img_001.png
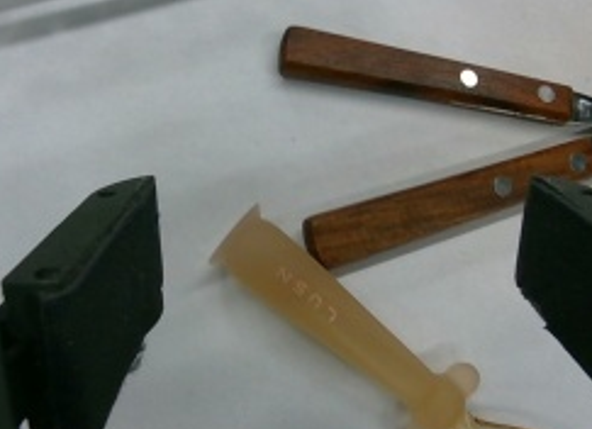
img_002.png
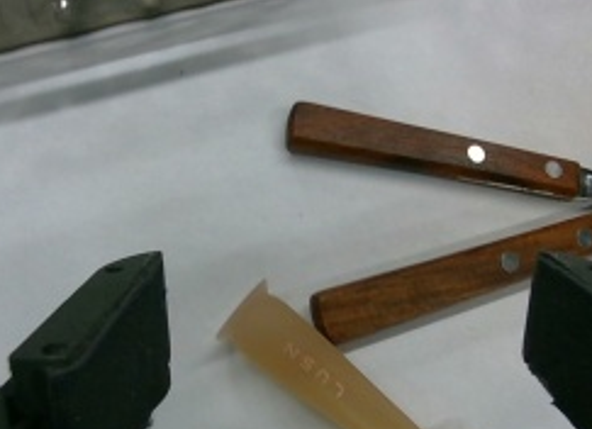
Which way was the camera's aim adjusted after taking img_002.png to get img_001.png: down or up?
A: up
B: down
B
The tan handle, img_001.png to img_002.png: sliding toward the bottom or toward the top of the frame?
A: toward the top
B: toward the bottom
B
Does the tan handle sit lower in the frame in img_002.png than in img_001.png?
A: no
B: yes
B
